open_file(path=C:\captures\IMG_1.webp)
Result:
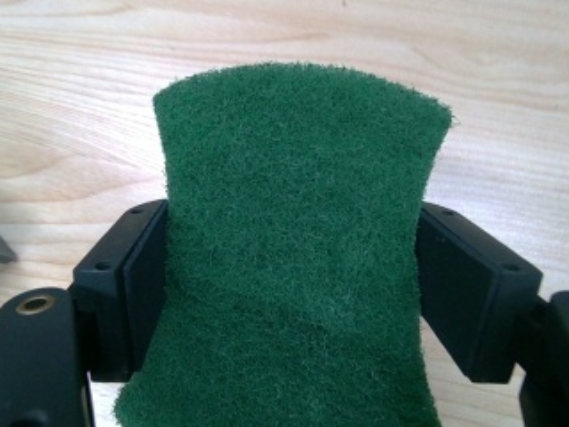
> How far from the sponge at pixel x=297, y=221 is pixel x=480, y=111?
0.142 metres
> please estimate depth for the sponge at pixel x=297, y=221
0.088 metres
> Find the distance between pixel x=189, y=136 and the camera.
0.089 metres
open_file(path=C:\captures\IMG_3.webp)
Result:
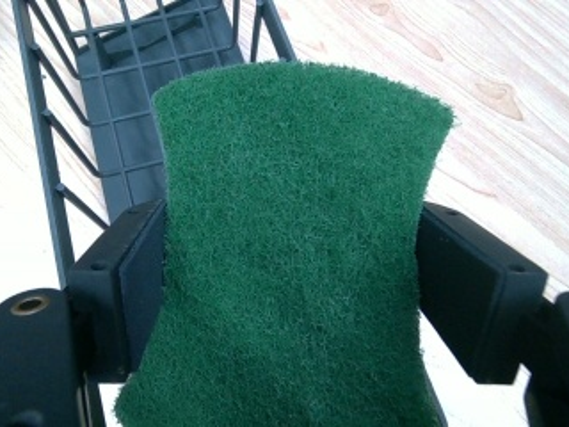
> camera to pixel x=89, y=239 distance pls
0.205 metres
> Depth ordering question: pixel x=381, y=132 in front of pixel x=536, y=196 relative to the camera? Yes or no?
yes
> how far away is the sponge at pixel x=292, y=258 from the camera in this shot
0.086 metres
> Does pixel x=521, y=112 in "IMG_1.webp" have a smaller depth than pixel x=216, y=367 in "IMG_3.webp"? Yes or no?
no
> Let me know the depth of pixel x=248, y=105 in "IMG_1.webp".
0.089 metres
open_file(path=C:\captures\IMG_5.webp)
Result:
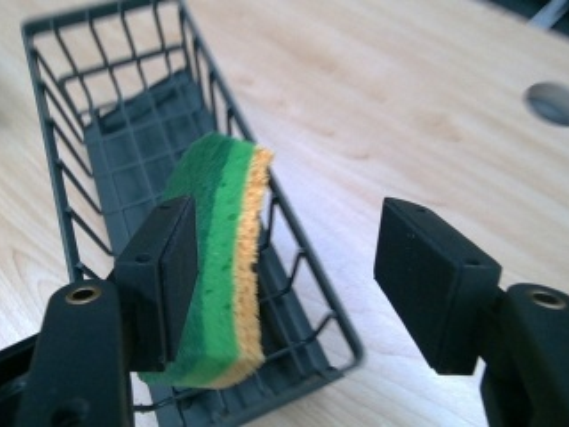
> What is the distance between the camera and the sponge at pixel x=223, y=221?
0.146 metres
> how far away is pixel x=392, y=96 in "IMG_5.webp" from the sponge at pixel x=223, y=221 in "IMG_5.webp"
0.242 metres
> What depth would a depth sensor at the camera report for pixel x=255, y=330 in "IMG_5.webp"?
0.132 metres
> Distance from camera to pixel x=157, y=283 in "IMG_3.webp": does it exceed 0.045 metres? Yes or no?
yes
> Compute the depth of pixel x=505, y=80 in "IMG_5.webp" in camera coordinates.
0.350 metres
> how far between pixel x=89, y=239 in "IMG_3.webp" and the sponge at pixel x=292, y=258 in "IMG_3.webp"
0.161 metres
